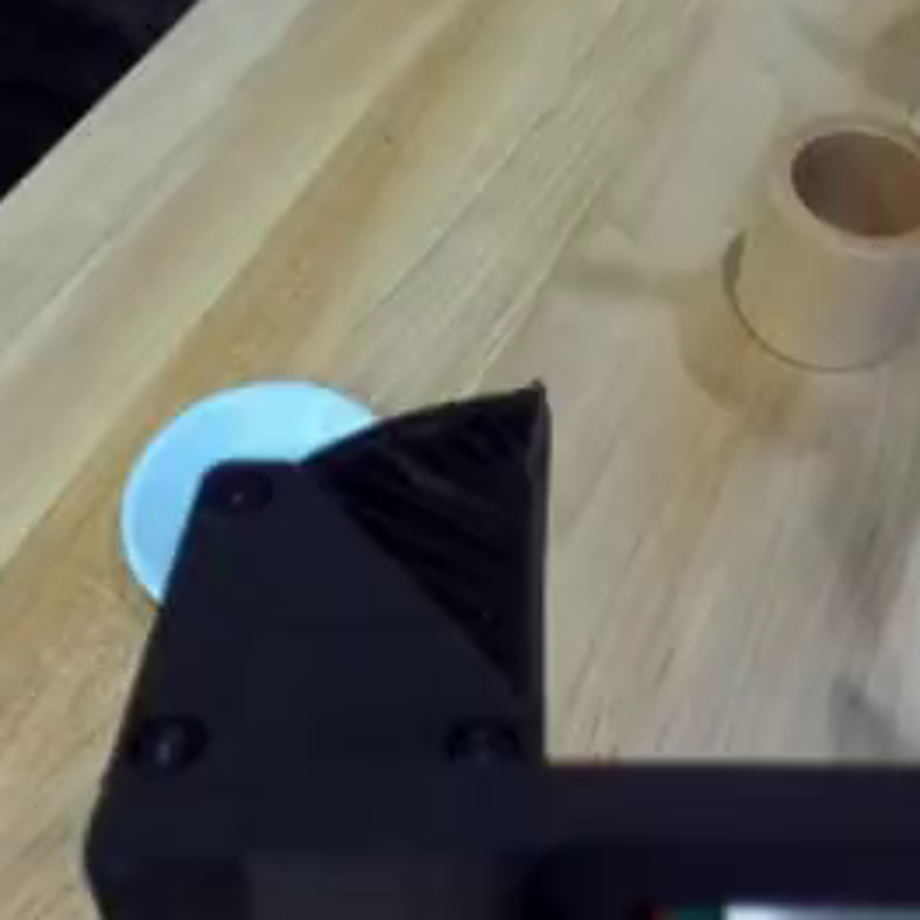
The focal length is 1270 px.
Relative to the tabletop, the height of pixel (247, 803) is 0.24 metres.
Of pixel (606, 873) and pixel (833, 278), pixel (606, 873) is higher.
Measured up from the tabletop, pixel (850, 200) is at 0.03 metres.
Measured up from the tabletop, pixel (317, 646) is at 0.23 metres.
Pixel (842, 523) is 0.00 metres above the tabletop.
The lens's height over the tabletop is 0.33 metres.
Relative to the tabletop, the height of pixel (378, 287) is 0.00 metres.
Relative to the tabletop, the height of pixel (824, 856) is 0.25 metres.
